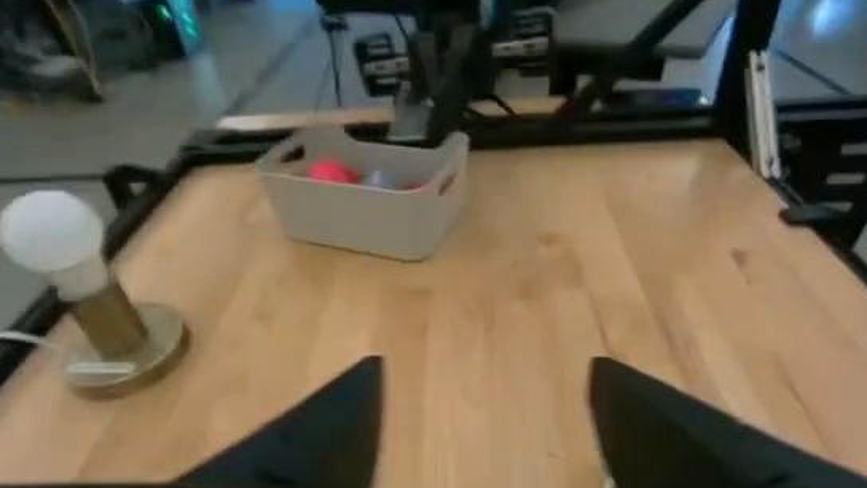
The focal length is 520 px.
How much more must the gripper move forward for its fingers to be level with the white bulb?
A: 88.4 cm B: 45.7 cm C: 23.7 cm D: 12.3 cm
C
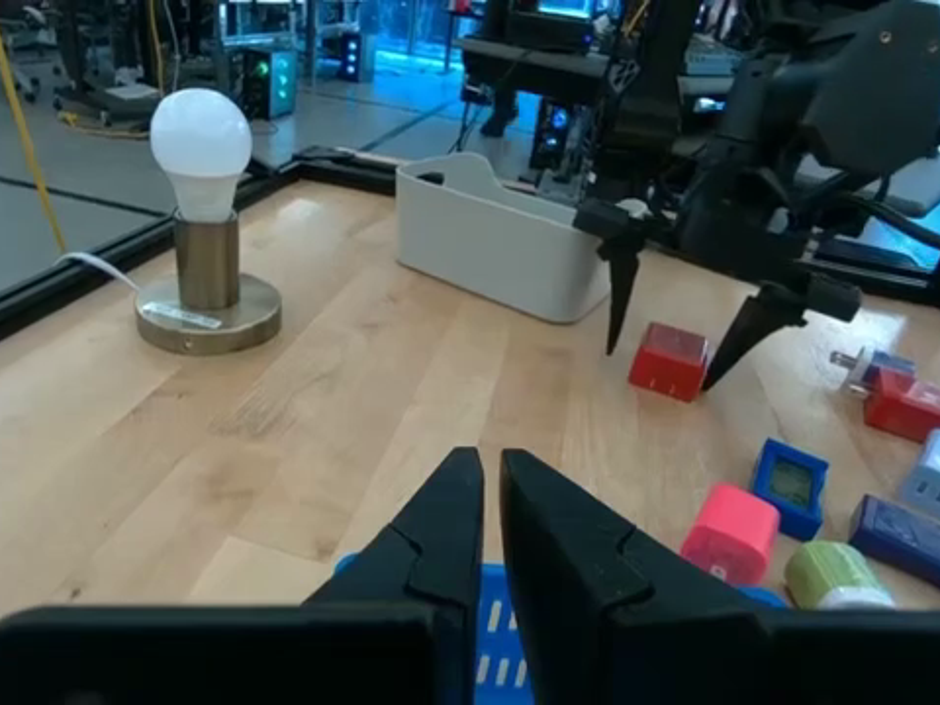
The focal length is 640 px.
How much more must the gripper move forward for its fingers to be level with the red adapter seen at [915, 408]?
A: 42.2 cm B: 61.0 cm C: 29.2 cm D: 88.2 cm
C
